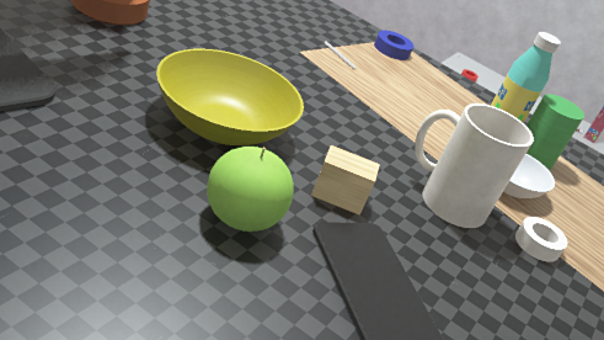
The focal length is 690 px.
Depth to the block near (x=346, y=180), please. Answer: 70.1 centimeters
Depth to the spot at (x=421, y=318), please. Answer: 60.8 centimeters
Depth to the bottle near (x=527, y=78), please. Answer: 87.8 centimeters
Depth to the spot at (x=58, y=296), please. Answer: 52.0 centimeters
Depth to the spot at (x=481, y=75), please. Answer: 224.2 centimeters
